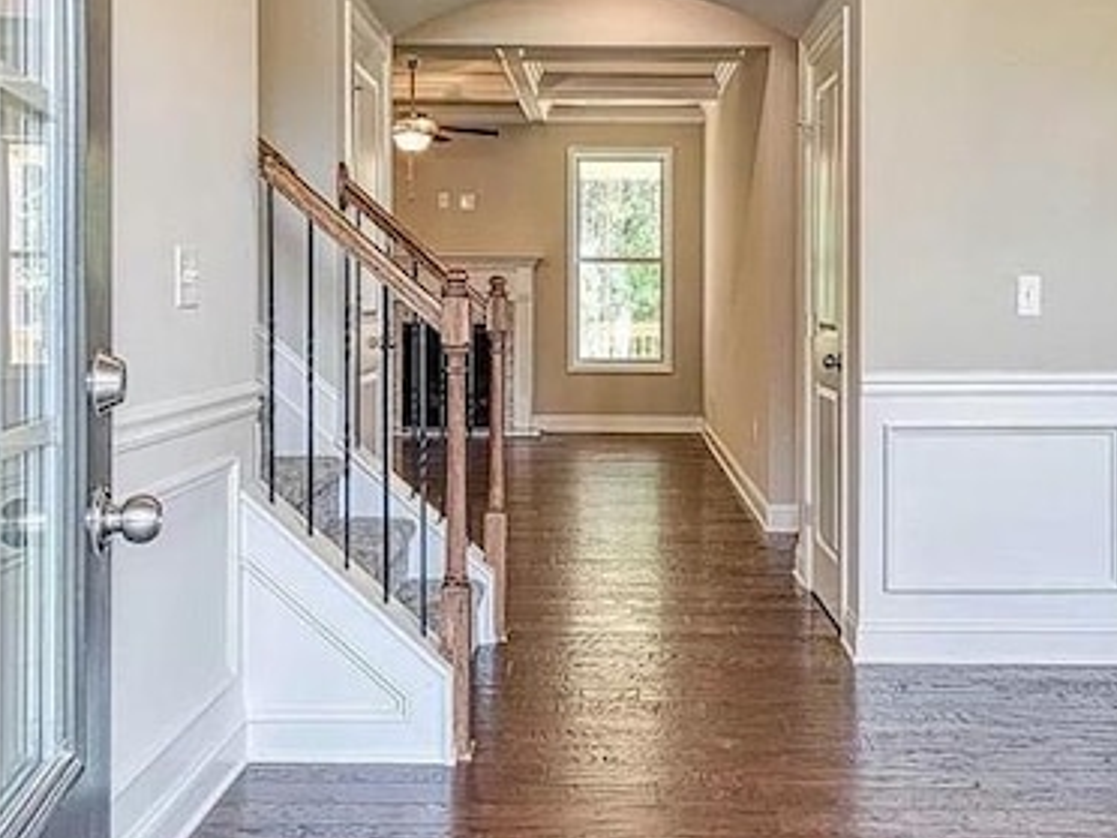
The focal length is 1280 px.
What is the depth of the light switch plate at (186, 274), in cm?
266.8
